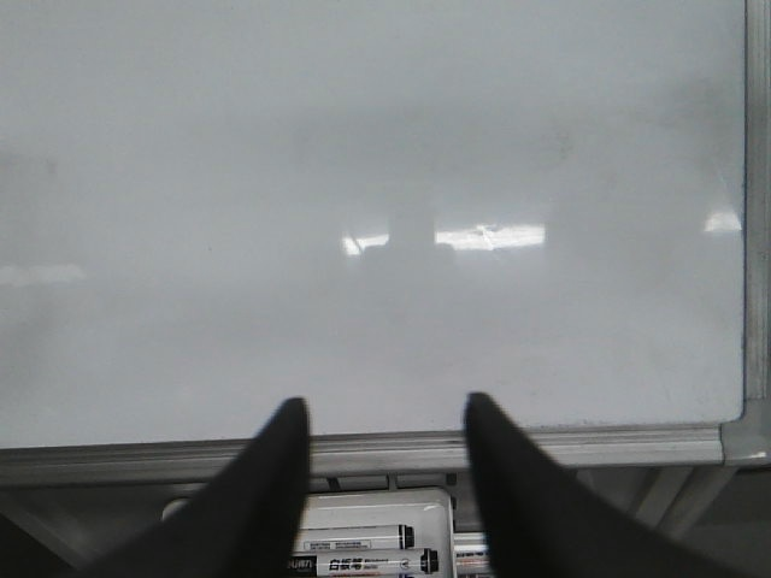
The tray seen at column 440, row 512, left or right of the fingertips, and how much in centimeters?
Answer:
3.7 cm to the right
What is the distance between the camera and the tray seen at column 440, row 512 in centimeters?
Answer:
40.4 cm
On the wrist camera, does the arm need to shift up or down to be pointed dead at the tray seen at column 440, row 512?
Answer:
down
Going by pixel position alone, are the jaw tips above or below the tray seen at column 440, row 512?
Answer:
above
